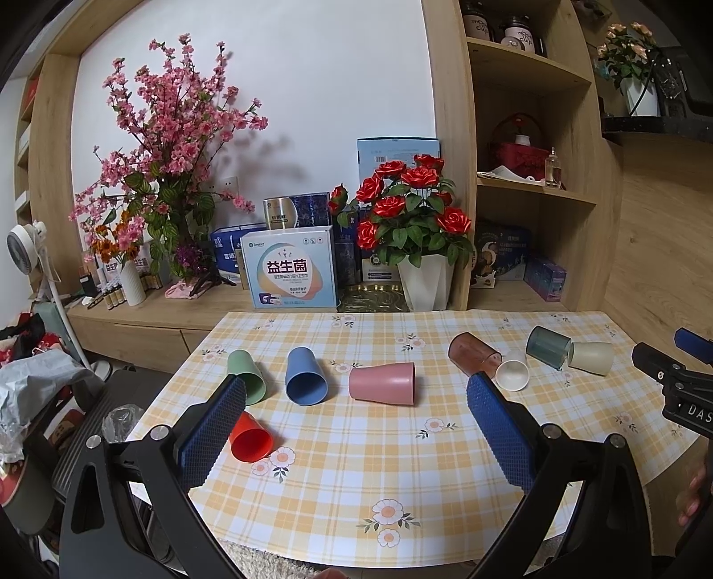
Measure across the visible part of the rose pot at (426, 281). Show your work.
True size ≈ 13.0 cm
Edge pixels: (403, 287), (451, 280)
Apparent size = √((451 - 403)² + (287 - 280)²) = 49 px
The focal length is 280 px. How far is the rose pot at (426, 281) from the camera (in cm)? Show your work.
Distance from the camera = focal length · true size / apparent size = 280 · 13.0 / 49 = 74.3 cm
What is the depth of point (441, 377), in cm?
48.0
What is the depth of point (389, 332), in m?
0.635
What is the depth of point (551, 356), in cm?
44.7
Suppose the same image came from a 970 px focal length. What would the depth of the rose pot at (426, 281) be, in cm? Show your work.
Distance from the camera = focal length · true size / apparent size = 970 · 13.0 / 49 = 257.3 cm
